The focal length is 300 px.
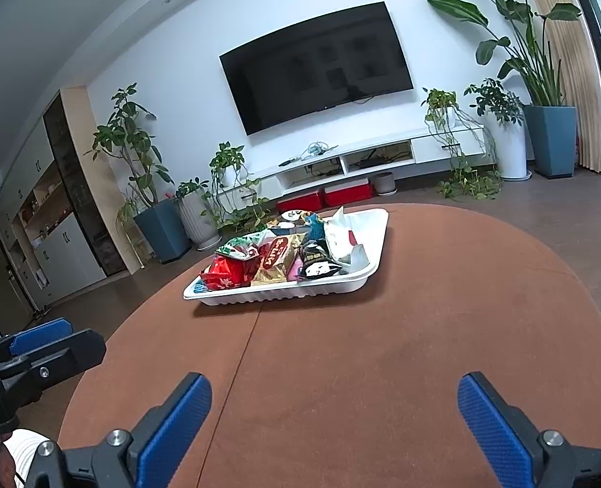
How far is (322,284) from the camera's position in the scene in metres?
0.302

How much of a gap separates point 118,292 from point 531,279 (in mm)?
2945

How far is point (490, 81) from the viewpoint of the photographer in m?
1.508

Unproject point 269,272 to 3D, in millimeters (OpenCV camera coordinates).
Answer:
(-36, 32, 349)

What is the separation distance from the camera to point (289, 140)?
222.9cm

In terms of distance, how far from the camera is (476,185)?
5.258 feet

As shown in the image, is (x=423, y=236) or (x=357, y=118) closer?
(x=423, y=236)

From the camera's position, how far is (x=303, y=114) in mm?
2101

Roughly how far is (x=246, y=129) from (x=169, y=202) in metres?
0.870

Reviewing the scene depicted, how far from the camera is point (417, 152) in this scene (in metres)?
1.787

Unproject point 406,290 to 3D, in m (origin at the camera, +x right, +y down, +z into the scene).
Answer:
(0.105, 0.045, 0.282)

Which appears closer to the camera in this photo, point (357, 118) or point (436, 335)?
point (436, 335)

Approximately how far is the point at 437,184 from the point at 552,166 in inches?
34.27

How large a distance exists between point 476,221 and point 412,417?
293 millimetres

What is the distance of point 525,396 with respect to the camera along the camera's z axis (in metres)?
0.135

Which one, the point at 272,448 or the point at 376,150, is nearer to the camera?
the point at 272,448

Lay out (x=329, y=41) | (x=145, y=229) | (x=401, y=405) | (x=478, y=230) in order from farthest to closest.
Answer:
(x=145, y=229)
(x=329, y=41)
(x=478, y=230)
(x=401, y=405)

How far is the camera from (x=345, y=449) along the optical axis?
0.155 metres

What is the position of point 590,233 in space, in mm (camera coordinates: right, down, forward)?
(1319, -118, 904)

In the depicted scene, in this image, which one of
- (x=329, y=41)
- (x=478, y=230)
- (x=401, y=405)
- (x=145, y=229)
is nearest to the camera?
(x=401, y=405)

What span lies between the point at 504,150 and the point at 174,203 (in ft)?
8.341

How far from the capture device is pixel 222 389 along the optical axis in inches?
9.65

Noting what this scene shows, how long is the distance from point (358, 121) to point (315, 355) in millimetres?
2115
